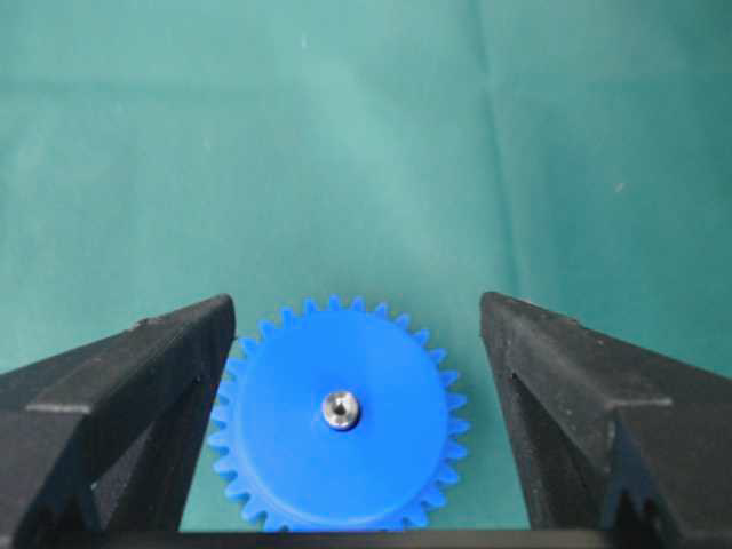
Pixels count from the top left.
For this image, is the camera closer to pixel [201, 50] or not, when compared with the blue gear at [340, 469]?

no

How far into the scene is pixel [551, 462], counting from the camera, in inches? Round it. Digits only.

5

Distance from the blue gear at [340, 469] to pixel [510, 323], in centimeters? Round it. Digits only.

13

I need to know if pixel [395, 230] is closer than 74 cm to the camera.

yes

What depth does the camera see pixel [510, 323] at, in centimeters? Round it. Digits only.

13

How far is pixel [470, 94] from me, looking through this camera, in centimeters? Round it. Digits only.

35

